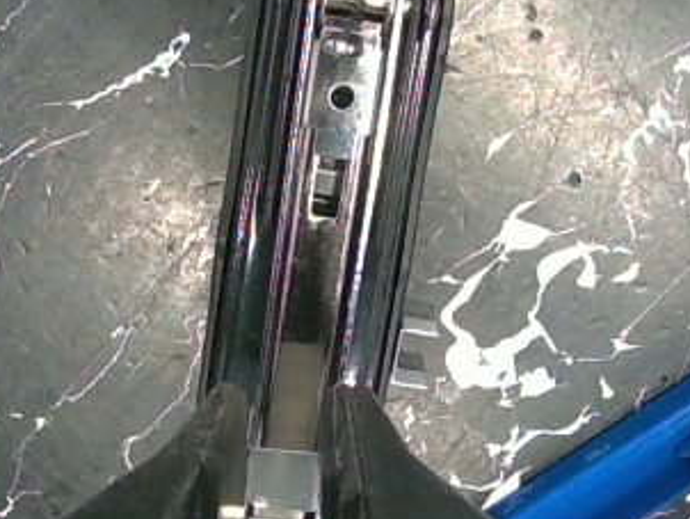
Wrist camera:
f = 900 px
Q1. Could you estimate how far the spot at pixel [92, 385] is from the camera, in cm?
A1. Close to 19.9 centimeters.

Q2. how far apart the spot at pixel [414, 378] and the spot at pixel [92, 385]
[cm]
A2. I'd say 7.1 centimeters.

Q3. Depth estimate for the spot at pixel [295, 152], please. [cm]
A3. Maybe 15.4 centimeters.

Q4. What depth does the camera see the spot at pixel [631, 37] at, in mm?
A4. 176 millimeters, roughly.

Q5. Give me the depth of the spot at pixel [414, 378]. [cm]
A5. That's 19.5 centimeters.

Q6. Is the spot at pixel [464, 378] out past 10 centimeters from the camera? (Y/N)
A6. Y.

